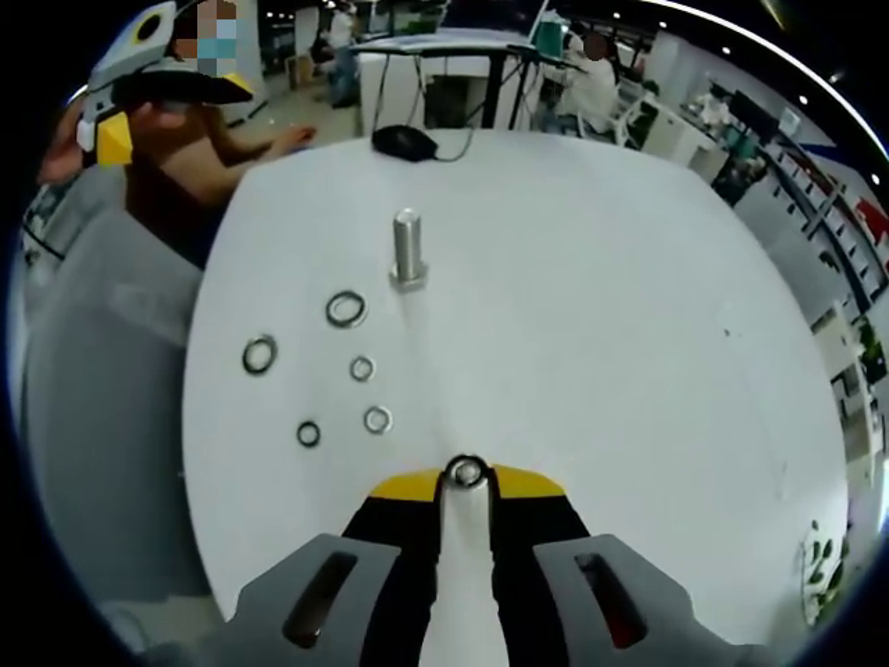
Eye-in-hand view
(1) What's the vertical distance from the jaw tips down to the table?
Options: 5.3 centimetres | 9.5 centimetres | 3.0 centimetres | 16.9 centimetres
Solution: 5.3 centimetres
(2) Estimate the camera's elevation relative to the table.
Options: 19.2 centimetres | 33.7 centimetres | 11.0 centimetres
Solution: 19.2 centimetres
